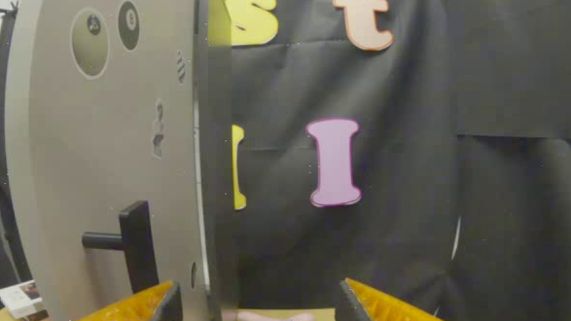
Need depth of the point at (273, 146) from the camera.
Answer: The point at (273, 146) sits 99.1 cm from the camera.
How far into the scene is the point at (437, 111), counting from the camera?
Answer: The camera sees the point at (437, 111) at a depth of 95.1 cm.
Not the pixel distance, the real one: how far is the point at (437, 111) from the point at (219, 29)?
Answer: A string stretched from the point at (437, 111) to the point at (219, 29) would measure 76.5 cm.
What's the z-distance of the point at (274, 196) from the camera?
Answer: The camera is separated from the point at (274, 196) by 99.7 cm.
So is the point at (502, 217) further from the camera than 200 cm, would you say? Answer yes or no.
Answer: no
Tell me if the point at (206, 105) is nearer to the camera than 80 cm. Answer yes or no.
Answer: yes
